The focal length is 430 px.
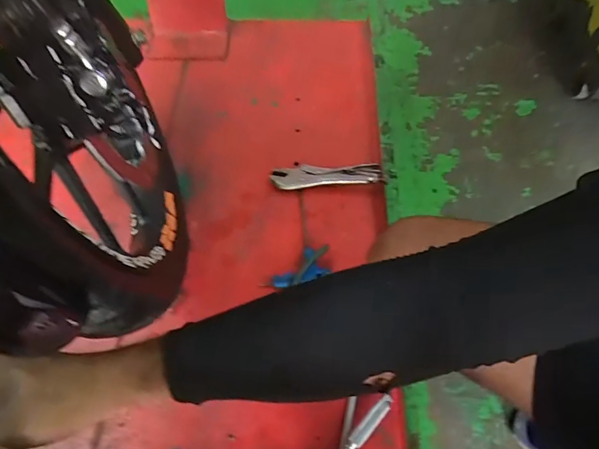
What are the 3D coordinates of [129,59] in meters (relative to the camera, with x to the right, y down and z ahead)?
(-0.176, -0.171, 0.451)

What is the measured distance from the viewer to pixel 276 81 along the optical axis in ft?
2.528

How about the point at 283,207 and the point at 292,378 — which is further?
the point at 283,207

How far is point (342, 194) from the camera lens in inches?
26.20

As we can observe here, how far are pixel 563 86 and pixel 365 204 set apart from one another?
2.186 feet

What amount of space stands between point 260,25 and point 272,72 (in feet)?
0.463

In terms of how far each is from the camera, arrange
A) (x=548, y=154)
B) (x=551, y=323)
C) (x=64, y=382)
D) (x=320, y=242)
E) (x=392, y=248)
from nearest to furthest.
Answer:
(x=551, y=323) → (x=64, y=382) → (x=392, y=248) → (x=320, y=242) → (x=548, y=154)

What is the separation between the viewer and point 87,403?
31.3 cm

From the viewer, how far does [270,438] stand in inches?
20.12

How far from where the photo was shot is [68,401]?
0.308 metres

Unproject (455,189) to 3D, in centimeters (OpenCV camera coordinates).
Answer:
(31.4, -7.1, 85.3)

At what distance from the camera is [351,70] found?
82.4 cm

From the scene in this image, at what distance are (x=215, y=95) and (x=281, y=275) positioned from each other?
38.7 centimetres

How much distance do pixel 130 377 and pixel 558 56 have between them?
111.1cm

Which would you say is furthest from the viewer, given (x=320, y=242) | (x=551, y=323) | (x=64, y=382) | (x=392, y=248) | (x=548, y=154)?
(x=548, y=154)

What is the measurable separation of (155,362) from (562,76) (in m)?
1.071

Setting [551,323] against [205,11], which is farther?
[205,11]

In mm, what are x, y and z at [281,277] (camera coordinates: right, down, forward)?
(-25, 74, 592)

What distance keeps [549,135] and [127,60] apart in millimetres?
858

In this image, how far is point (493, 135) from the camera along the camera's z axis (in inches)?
36.10

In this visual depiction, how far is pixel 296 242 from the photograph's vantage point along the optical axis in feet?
2.115

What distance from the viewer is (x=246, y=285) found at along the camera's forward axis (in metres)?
0.597

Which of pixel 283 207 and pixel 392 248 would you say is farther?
pixel 283 207
